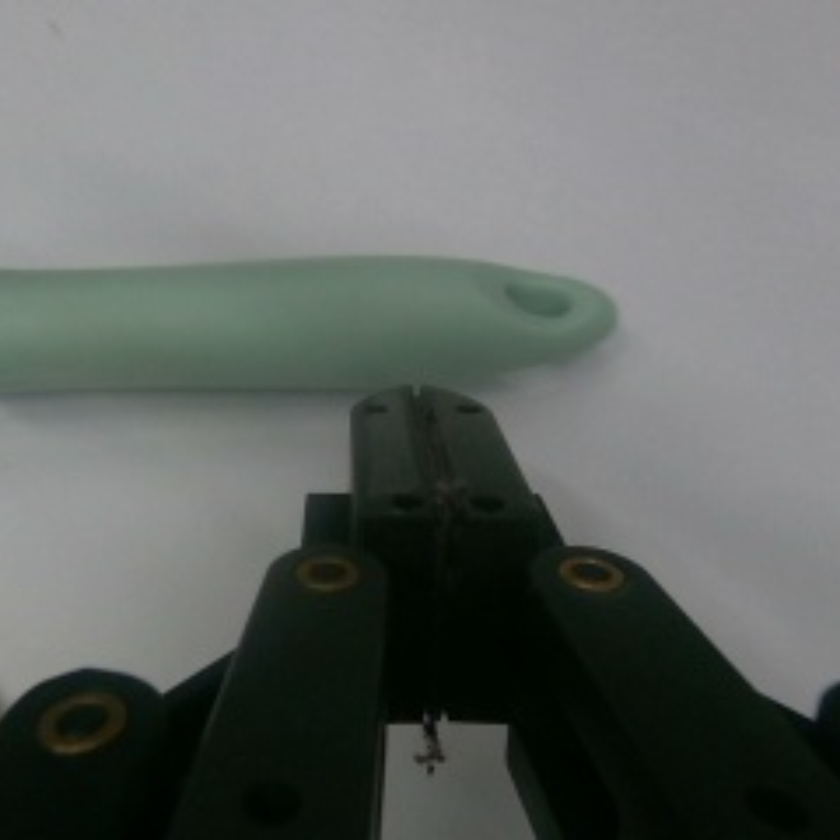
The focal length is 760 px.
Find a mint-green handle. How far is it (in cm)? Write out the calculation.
Pixel: (348, 323)
Endpoints: (268, 265), (270, 387)
Span in pixels = √((270 − 268)² + (387 − 265)²) = 122 px
Real span ≈ 2.3 cm
Depth = focal length × real span ÷ span in pixels = 760 × 2.3 ÷ 122 = 14.3 cm
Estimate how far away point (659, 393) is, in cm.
16.2
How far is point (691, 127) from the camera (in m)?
0.191
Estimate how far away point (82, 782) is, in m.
0.053
